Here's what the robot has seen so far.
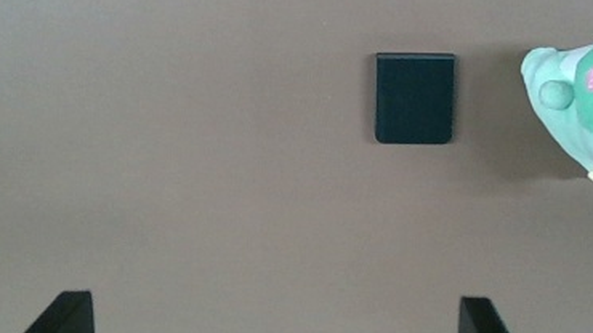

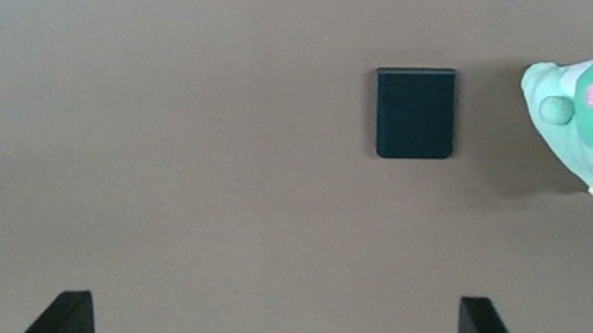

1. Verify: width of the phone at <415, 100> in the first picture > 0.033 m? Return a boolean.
true
